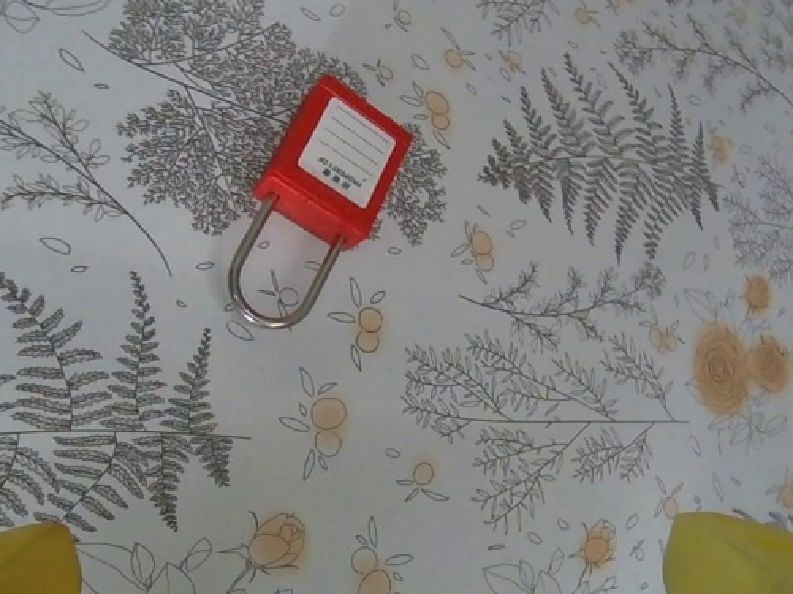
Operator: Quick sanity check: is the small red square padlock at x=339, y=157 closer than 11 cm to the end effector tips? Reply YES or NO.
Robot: NO.
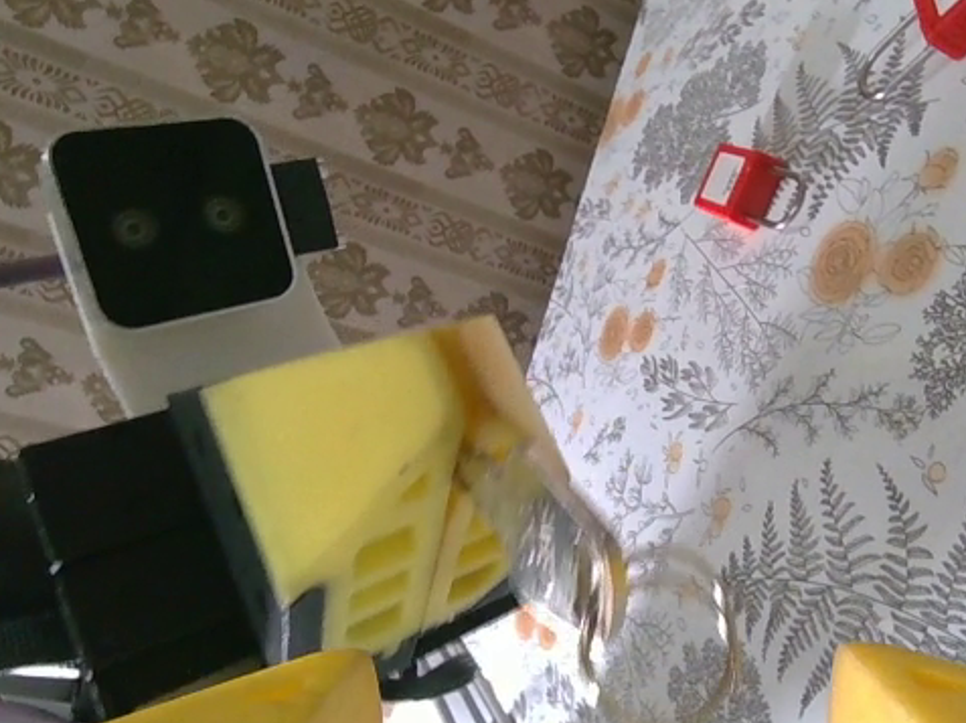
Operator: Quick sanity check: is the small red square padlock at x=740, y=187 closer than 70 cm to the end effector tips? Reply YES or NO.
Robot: YES.
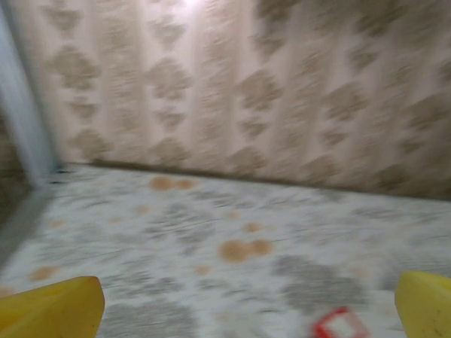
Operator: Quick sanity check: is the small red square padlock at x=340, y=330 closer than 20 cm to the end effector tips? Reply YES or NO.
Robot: NO.
